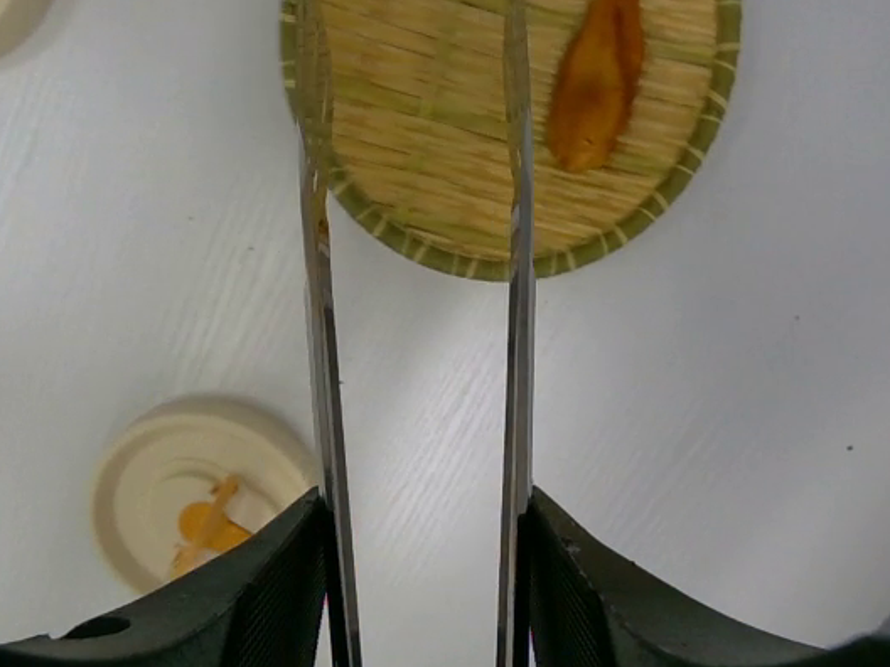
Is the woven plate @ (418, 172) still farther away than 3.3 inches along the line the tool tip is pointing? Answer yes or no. yes
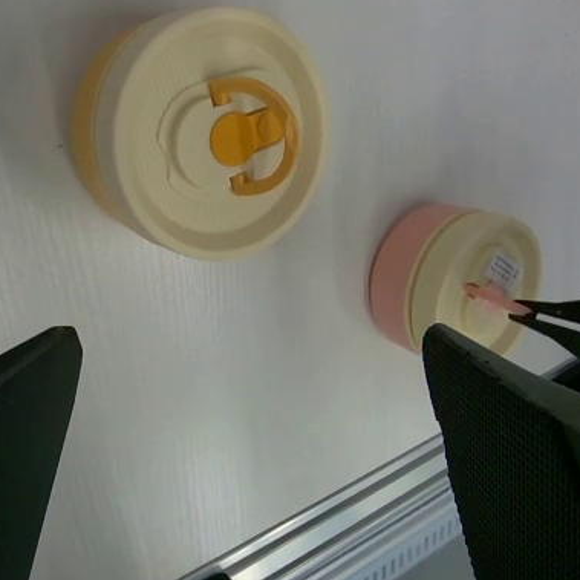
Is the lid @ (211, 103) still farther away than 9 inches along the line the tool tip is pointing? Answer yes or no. no
